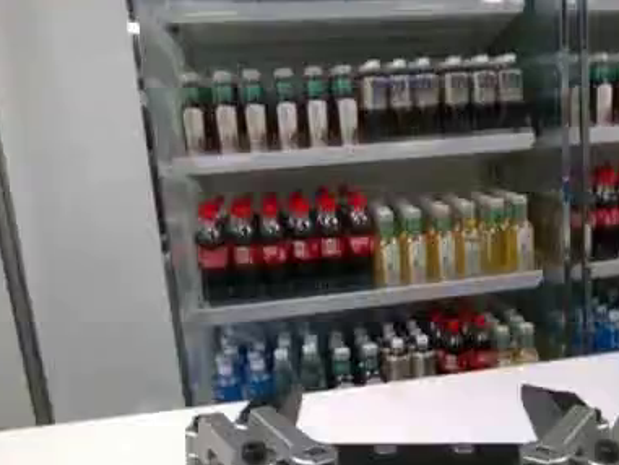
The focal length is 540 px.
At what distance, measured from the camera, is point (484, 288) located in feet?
4.391

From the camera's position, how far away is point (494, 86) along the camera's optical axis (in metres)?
1.355

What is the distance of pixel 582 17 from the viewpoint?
1.195 meters

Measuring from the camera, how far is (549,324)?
1.357 metres

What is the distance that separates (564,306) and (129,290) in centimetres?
141.5

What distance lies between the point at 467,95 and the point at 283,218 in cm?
56.4

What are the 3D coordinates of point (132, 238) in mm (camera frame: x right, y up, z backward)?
(-589, -23, -1910)

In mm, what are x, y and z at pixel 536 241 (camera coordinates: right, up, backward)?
(610, -23, -1373)

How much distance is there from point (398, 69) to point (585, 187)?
1.782 feet

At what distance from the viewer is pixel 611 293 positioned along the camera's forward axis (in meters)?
1.448

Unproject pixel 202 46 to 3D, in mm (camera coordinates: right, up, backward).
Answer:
(-281, 499, -1526)

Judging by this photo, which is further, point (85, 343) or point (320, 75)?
point (85, 343)

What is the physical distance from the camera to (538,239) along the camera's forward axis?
137.0 cm

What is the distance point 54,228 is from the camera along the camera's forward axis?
1.905 metres

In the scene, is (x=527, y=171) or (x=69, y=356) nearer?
(x=527, y=171)

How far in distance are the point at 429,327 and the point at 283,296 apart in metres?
0.426

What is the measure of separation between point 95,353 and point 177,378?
0.292 m

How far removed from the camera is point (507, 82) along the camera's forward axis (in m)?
1.354

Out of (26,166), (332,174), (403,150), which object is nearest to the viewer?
(403,150)

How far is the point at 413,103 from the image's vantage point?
1.348m

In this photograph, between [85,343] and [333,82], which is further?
[85,343]

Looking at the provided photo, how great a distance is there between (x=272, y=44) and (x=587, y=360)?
1.199m

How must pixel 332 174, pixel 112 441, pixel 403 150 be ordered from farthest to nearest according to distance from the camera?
pixel 332 174 → pixel 403 150 → pixel 112 441
